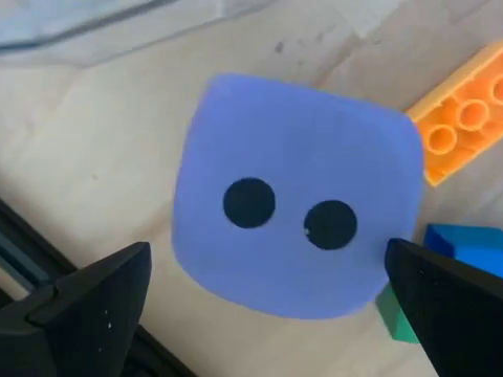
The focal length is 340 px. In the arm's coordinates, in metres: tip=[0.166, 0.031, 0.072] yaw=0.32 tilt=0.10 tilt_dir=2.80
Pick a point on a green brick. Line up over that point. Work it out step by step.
Green brick: pixel (396, 323)
Going straight down, the gripper lands at: (266, 251)
Gap right in the image: about 0.066 m
Gap up in the image: about -0.062 m
Image right, in the arm's axes = (cos(yaw), sin(yaw)) = (cos(0.32), sin(0.32)) = (0.949, 0.315)
Image up, in the arm's axes = (-sin(yaw), cos(yaw)) = (-0.315, 0.949)
Move = gap right * image right + gap up * image up = 0.066 * (0.949, 0.315) + (-0.062) * (-0.315, 0.949) = (0.082, -0.038) m
Goal = tip + move = (0.166, 0.031) + (0.082, -0.038) = (0.248, -0.007) m
Distance to move = sqrt(0.082^2 + (-0.038)^2) = 0.090 m
Lined up to begin with (within 0.02 m)? 0.090 >= 0.02, so no
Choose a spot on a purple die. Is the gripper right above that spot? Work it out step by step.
Purple die: pixel (301, 179)
Going straight down, the gripper lands at: (266, 251)
Gap right in the image: about 0.010 m
Gap up in the image: about 0.024 m
Image right, in the arm's axes = (cos(yaw), sin(yaw)) = (cos(0.32), sin(0.32)) = (0.949, 0.315)
Image up, in the arm's axes = (-sin(yaw), cos(yaw)) = (-0.315, 0.949)
Move = gap right * image right + gap up * image up = 0.010 * (0.949, 0.315) + 0.024 * (-0.315, 0.949) = (0.002, 0.026) m
Goal = tip + move = (0.166, 0.031) + (0.002, 0.026) = (0.168, 0.057) m
Distance to move = sqrt(0.002^2 + 0.026^2) = 0.026 m
Lined up (within 0.02 m)? 0.026 >= 0.02, so no
